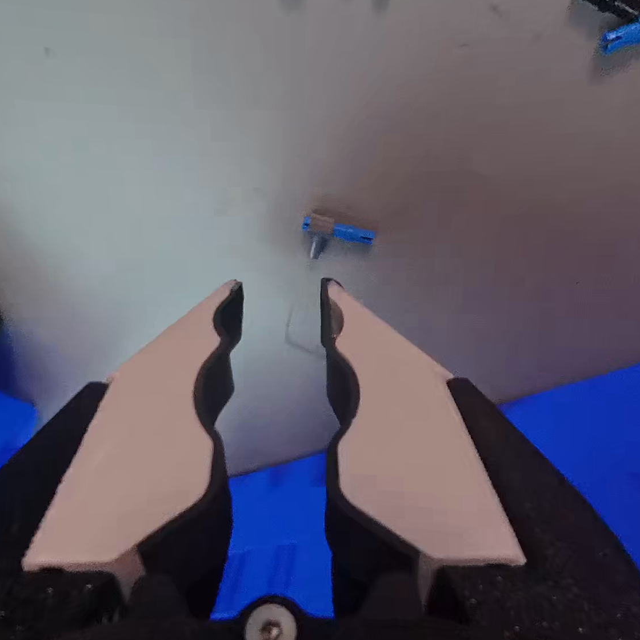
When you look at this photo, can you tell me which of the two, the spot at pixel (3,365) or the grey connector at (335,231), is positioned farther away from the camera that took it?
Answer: the spot at pixel (3,365)
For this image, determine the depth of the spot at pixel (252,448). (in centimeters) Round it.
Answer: 22 cm
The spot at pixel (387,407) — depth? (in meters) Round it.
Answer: 0.09 m
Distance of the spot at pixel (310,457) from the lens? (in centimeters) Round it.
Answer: 21 cm
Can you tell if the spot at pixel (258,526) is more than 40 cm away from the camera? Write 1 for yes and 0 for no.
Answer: 0
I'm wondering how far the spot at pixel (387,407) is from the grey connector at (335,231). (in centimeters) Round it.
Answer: 8 cm
